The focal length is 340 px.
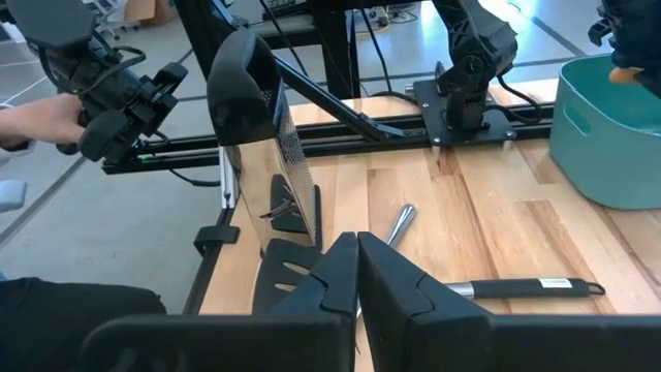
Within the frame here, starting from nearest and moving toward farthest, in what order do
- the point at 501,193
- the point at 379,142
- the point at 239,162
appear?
the point at 239,162 → the point at 501,193 → the point at 379,142

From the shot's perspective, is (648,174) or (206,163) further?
(206,163)

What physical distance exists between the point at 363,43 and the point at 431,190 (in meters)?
3.07

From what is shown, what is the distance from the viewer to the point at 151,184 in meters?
1.98

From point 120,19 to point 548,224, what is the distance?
543.3 centimetres

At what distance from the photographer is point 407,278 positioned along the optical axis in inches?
2.85

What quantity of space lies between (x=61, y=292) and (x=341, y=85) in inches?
33.39

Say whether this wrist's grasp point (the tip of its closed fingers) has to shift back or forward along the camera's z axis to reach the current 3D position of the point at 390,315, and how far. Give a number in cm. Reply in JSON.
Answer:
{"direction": "back", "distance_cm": 4.1}

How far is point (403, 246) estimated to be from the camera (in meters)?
0.41

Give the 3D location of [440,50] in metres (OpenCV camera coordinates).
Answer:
(0.963, -1.170, 2.848)

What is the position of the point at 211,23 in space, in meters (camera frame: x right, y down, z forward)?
(-0.149, -0.209, 0.426)

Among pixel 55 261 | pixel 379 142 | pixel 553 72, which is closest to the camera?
pixel 379 142

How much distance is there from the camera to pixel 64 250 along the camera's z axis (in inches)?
65.52

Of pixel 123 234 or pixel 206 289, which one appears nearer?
pixel 206 289

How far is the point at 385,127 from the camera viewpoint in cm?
53.5

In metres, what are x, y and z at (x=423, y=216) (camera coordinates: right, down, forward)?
(0.125, 0.038, 0.437)

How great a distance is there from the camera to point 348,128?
1.884 ft

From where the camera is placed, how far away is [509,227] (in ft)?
1.32

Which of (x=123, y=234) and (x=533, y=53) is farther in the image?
(x=533, y=53)

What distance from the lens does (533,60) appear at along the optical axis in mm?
2458

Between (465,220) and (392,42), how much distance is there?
3071 millimetres

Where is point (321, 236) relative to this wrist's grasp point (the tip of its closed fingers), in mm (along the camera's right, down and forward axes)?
(-18, 45, 325)

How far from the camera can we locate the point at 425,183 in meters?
0.48

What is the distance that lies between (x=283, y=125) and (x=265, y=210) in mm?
94

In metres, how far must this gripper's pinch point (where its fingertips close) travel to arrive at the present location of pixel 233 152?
0.23

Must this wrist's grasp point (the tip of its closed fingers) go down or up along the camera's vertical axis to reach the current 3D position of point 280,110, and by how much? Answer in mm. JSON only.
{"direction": "up", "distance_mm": 98}

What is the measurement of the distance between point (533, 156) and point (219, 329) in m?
0.56
